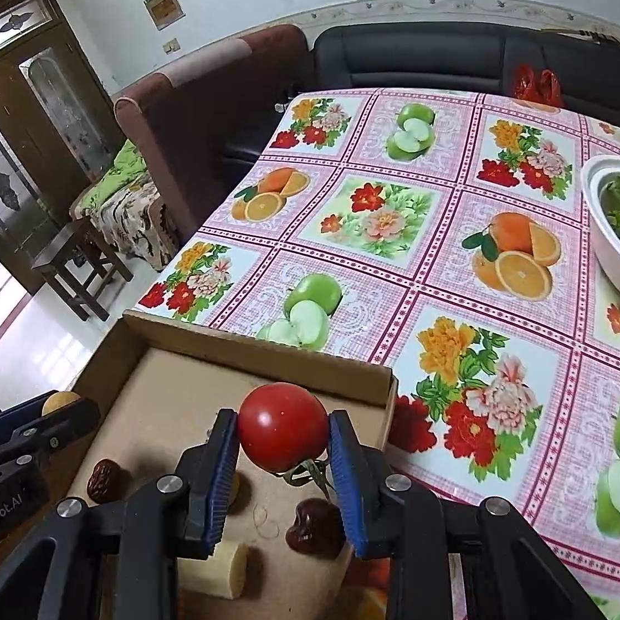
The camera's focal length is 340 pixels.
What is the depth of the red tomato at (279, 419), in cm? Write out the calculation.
Physical size ≈ 2.9 cm
Endpoints: (264, 385), (298, 463)
Size in pixels = √((298 − 264)² + (463 − 385)²) = 85 px
Distance from the camera = focal length × physical size ÷ size in pixels = 340 × 2.9 ÷ 85 = 11.6 cm
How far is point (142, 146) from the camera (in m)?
1.043
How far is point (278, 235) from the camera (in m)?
0.294
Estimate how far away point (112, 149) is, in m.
2.545
